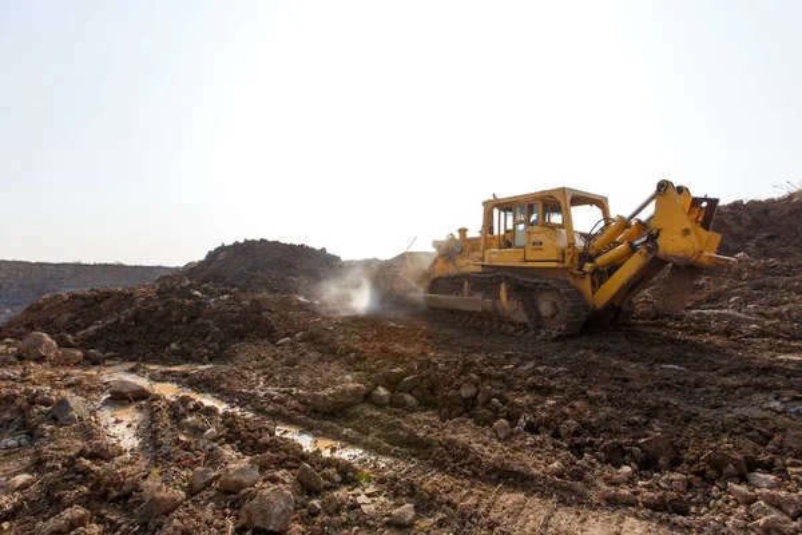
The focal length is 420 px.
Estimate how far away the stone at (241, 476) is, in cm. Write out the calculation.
Edge pixels: (218, 478), (259, 478)
True span ≈ 30.0 cm
Span in pixels = 259 − 218 = 41 px
Depth = focal length × true span ÷ span in pixels = 420 × 30.0 ÷ 41 = 307.3 cm
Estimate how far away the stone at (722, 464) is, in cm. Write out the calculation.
Edge pixels: (702, 459), (747, 465)
True span ≈ 34.0 cm
Span in pixels = √((747 − 702)² + (465 − 459)²) = 45 px
Depth = focal length × true span ÷ span in pixels = 420 × 34.0 ÷ 45 = 317.3 cm
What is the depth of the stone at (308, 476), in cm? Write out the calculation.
Edge pixels: (297, 468), (322, 491)
True span ≈ 24.7 cm
Span in pixels = √((322 − 297)² + (491 − 468)²) = 34 px
Depth = focal length × true span ÷ span in pixels = 420 × 24.7 ÷ 34 = 305.1 cm
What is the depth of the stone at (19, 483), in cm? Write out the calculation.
Edge pixels: (0, 488), (34, 478)
True span ≈ 28.1 cm
Span in pixels = √((34 − 0)² + (488 − 478)²) = 35 px
Depth = focal length × true span ÷ span in pixels = 420 × 28.1 ÷ 35 = 337.2 cm
